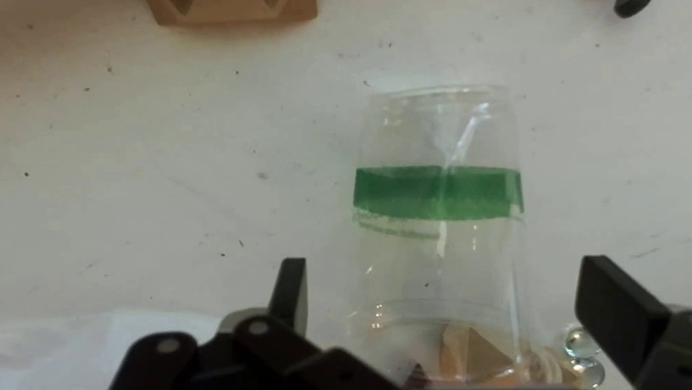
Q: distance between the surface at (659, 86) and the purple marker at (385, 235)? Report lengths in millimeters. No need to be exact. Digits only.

No purple marker visible.

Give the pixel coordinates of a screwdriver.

Not found.

Can you tell how far the surface at (286, 180) is from the camera? Report lengths in millimeters. No need to be exact. Digits only.

231

From the white countertop at (112, 175), how far is the surface at (18, 184)? Report lengths in millimeters. No need to be exact. Digits only.

42

Need depth of the surface at (585, 287) from the camera. Report lengths in millimeters. No need to be exact. Digits only.

153

